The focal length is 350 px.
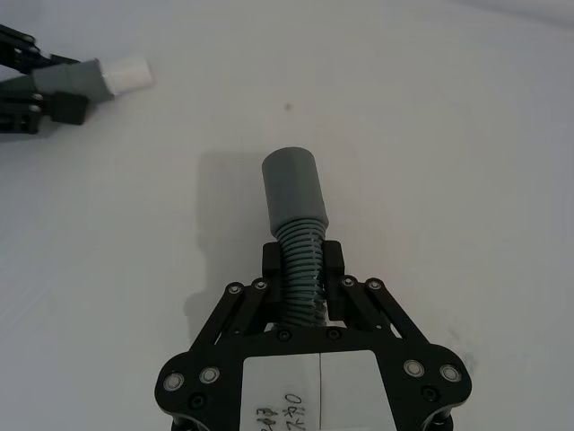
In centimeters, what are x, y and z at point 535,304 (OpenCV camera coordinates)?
(11.4, 4.1, 16.1)

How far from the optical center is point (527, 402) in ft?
0.48

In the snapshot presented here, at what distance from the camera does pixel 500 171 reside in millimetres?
186

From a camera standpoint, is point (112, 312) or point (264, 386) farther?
point (112, 312)

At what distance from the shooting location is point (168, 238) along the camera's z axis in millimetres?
167

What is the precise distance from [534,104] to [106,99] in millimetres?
245

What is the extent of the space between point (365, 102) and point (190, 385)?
0.17 meters

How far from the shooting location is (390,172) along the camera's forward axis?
18.4 cm

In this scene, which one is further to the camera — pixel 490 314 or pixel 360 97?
pixel 360 97

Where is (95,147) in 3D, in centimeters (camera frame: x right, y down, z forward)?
(-10.1, -3.6, 18.3)

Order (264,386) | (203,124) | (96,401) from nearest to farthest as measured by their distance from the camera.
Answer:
1. (264,386)
2. (96,401)
3. (203,124)

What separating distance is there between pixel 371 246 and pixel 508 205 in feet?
0.25

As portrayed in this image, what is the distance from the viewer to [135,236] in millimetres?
167

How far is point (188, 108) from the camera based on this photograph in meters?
0.19

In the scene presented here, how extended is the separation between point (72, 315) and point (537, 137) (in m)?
0.25

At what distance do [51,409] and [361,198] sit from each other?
0.16 meters

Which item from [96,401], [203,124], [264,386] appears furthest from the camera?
[203,124]

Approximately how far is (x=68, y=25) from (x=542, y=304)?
0.989 feet

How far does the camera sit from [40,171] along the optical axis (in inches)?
7.00

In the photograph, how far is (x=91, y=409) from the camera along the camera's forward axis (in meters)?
0.14

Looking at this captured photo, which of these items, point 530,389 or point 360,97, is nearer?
point 530,389

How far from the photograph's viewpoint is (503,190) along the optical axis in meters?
0.18

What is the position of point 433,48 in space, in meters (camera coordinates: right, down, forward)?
(0.089, -0.103, 0.216)
